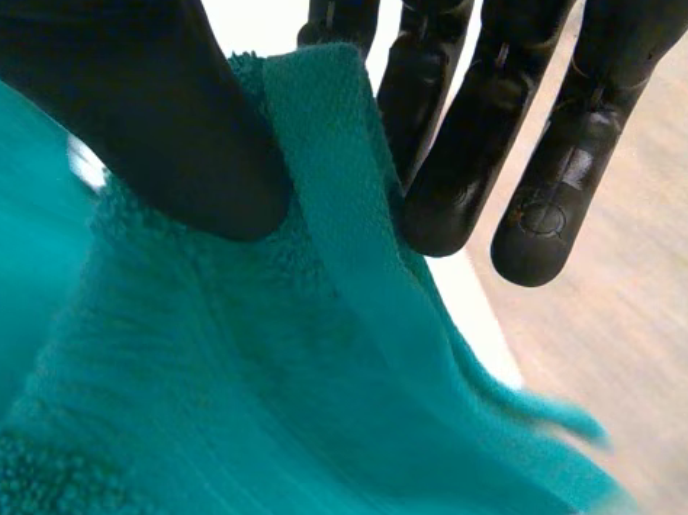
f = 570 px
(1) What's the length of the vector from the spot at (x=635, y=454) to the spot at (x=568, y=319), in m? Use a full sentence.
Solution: Measured in 3D, the distance from the spot at (x=635, y=454) to the spot at (x=568, y=319) is 0.153 m.
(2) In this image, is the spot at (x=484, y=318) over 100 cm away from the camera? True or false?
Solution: False
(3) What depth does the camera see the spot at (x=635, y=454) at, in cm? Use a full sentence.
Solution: The spot at (x=635, y=454) has a depth from the camera of 53.3 cm.
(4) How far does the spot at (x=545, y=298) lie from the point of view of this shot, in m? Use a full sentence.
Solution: Looking through the camera, the spot at (x=545, y=298) is about 0.652 m away.
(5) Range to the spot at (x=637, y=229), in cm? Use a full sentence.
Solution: The distance from the camera to the spot at (x=637, y=229) is 61.3 cm.
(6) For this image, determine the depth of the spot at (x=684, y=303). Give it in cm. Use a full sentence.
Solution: The spot at (x=684, y=303) has a depth from the camera of 55.5 cm.
